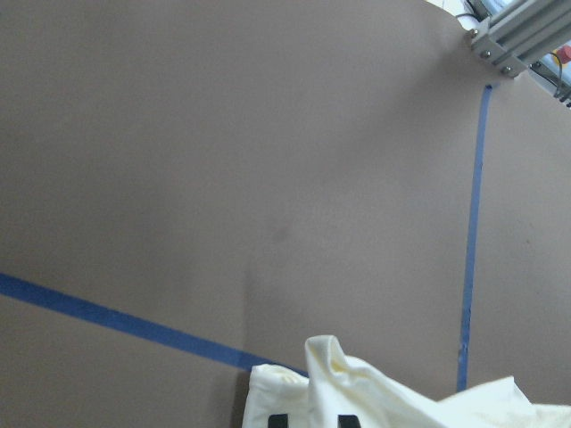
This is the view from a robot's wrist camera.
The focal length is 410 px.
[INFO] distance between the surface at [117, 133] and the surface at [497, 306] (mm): 279
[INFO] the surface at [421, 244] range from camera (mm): 279
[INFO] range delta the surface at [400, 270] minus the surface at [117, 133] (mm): 67
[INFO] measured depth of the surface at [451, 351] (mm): 275
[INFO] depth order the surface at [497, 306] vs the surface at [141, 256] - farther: surface at [497, 306]
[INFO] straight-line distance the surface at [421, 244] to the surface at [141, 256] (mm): 181
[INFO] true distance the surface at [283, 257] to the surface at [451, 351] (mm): 139
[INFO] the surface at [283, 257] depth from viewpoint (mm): 227
